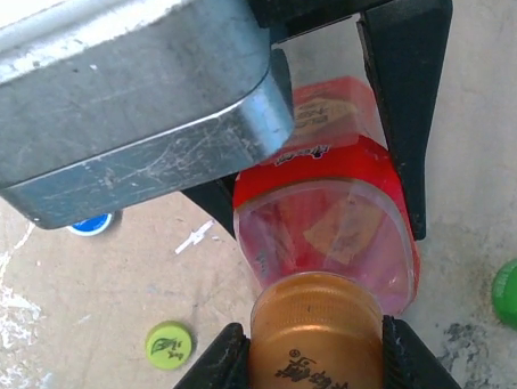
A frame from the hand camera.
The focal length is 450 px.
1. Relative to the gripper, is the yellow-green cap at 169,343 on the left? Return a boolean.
true
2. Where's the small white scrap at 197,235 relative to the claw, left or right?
Aligning the TCP with the small white scrap at 197,235 requires a shift to the left.
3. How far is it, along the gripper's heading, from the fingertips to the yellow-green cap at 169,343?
Moving straight along its axis, the tool tip reaches the level of the yellow-green cap at 169,343 after 14 centimetres.
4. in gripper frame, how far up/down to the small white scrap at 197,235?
The up/down move of the end effector in its own frame that lines it up with the small white scrap at 197,235 is 10 centimetres down.
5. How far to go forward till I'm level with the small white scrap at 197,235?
The forward distance from the fingertips along the approach axis to the small white scrap at 197,235 is 19 centimetres.
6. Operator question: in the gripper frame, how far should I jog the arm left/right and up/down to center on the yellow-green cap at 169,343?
The alignment correction needed for the yellow-green cap at 169,343 in gripper coordinates is 10 centimetres left and 15 centimetres down.
